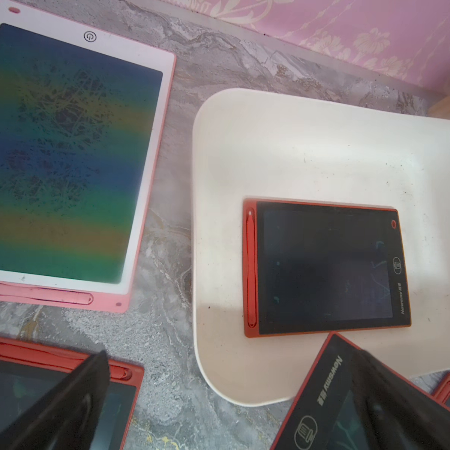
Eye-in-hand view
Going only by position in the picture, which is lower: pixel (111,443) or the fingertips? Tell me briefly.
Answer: In the picture, pixel (111,443) appears lower than the fingertips.
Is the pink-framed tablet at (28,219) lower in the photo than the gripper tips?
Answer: No.
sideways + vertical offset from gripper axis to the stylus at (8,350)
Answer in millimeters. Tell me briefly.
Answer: Move 192 mm to the left and 105 mm down.
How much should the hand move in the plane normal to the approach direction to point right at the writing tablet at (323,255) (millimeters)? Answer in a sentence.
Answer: Move the gripper 114 mm to the right and 85 mm down.
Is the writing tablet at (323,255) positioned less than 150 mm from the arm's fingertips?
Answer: No.
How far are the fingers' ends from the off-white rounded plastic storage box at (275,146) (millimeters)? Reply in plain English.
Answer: Distance from the fingertips to the off-white rounded plastic storage box: 272 mm.
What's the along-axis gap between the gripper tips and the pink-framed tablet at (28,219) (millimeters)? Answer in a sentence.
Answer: The approach-axis offset between the TCP and the pink-framed tablet at (28,219) is 152 mm.
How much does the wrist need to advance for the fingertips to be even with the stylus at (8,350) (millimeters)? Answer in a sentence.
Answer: For the fingertips to be even with the stylus at (8,350), the arm must advance 86 mm.
